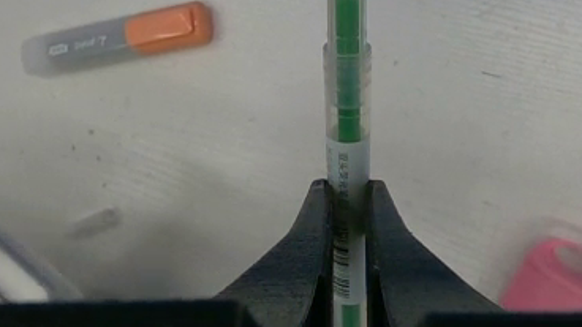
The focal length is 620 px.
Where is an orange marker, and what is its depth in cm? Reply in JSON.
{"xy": [119, 43], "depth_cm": 34.1}
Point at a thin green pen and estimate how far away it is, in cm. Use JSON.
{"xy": [347, 73], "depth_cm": 13.2}
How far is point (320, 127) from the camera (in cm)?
32.8
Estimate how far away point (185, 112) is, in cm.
34.7
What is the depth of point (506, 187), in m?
0.305
